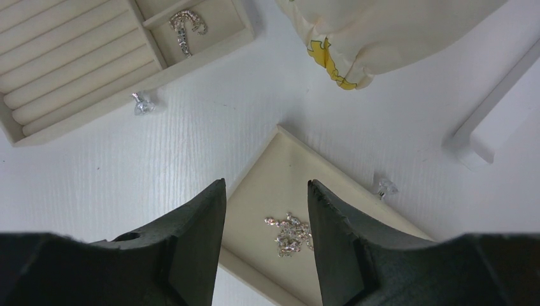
Which of the two gets the smaller horizontal pixel coordinate, the jewelry at (184, 15) or the ridged beige insert at (85, 48)?
=> the ridged beige insert
A pointer held at the jewelry at (184, 15) should indicate the ridged beige insert at (85, 48). Which way in the image does it aim horizontally, right or left?
=> left
